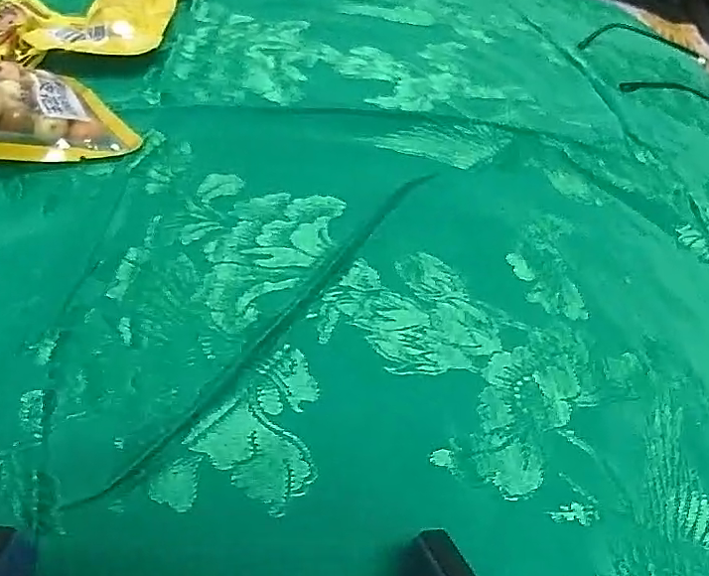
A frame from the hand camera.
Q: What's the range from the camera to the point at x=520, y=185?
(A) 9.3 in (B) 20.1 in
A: A
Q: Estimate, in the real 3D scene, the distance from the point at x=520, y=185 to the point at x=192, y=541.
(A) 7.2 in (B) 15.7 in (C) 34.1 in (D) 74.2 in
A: A
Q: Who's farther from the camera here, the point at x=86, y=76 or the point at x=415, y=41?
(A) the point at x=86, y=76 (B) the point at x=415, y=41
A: B
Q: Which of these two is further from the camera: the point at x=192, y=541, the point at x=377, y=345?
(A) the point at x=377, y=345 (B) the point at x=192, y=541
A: A
